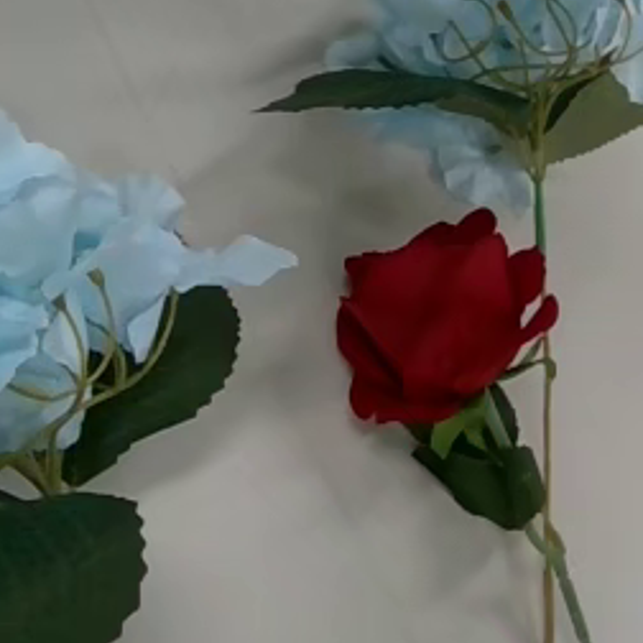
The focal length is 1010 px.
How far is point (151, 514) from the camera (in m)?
0.338
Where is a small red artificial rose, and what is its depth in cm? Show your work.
Location: (437, 322)
Opposite edges: (343, 354), (541, 288)
Size in pixels = √((541 − 343)² + (354 − 288)²) = 209 px
True size ≈ 8.1 cm
Depth = focal length × true size ÷ size in pixels = 1010 × 8.1 ÷ 209 = 39.1 cm
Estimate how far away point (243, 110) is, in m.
0.407
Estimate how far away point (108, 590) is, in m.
0.232
